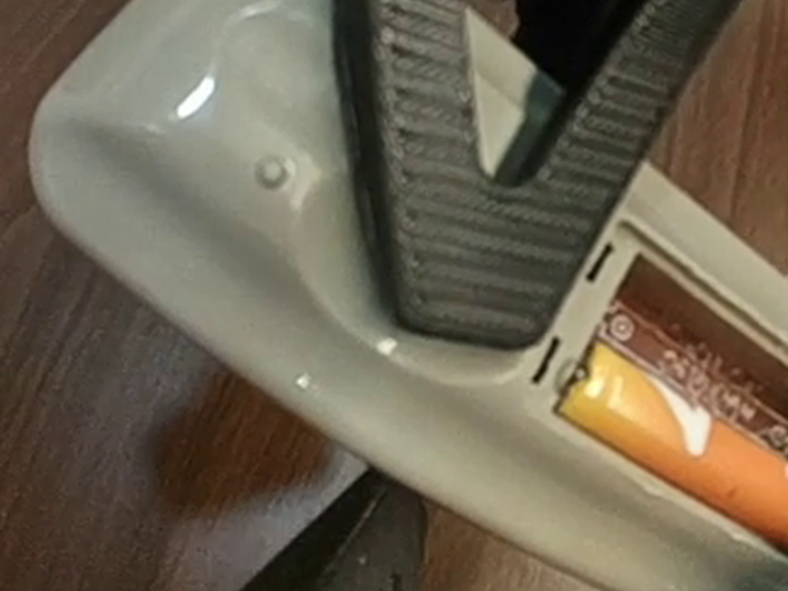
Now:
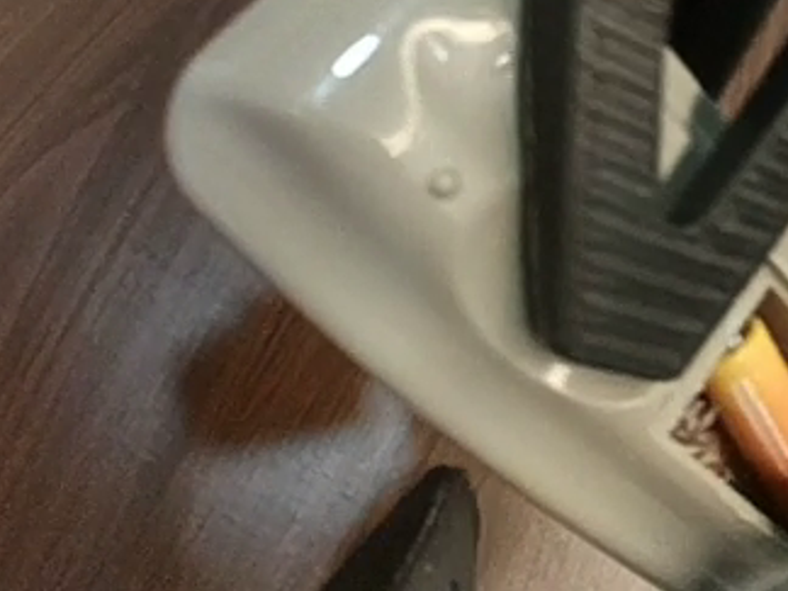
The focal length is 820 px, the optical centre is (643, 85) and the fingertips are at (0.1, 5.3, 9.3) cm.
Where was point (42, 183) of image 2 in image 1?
[11, 250]
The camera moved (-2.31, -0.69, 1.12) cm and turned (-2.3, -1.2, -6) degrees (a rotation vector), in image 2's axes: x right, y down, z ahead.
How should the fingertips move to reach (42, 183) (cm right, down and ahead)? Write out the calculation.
Same point in image 1: (11, 250)
Lens distortion: too large to triangulate
Depth by eye ≈ 22.4 cm
Right of the camera ≈ -20.2 cm
Down from the camera ≈ 3.3 cm
From the fingertips = (right, down, depth) − fingertips = (-20.2, 3.3, 22.4) − (0.1, 5.3, 9.3) = (-20.3, -2.0, 13.1) cm
Between the fingers? no
